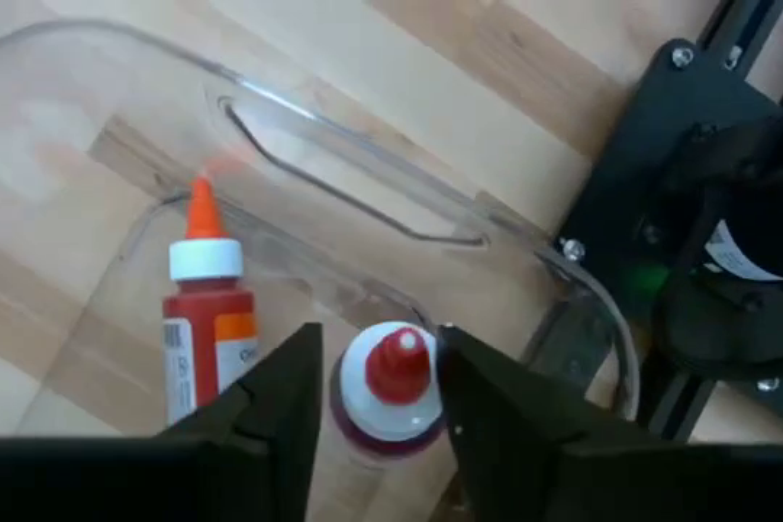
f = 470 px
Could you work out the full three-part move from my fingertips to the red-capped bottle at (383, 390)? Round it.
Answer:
Right by 0 centimetres, then down by 1 centimetre, then back by 0 centimetres
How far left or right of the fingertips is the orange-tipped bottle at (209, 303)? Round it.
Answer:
Left by 6 centimetres
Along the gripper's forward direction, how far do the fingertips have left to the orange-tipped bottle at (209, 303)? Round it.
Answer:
6 centimetres
